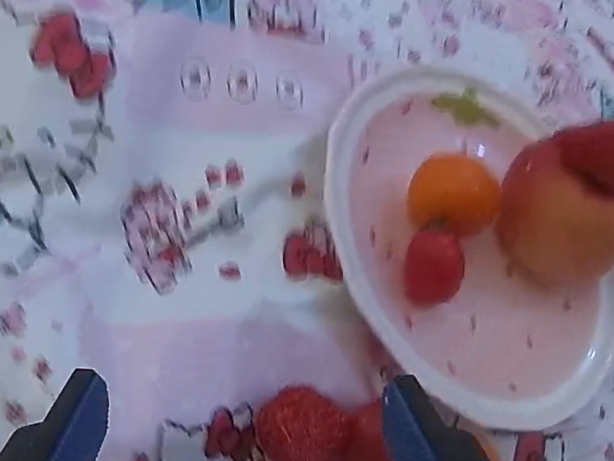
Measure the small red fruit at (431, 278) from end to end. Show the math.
Actual size ~ 3.5 cm
Endpoints: (427, 308), (439, 229)
Apparent size = sqrt((439 - 427)**2 + (308 - 229)**2) = 80 px
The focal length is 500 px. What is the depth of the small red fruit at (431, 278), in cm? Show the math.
Distance from the camera = focal length * actual size / apparent size = 500 * 3.5 / 80 = 21.9 cm
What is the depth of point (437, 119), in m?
0.259
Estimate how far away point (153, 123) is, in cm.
21.1
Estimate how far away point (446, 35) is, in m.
0.278
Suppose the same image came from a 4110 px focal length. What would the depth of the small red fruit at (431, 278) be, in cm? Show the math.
Distance from the camera = focal length * actual size / apparent size = 4110 * 3.5 / 80 = 179.8 cm
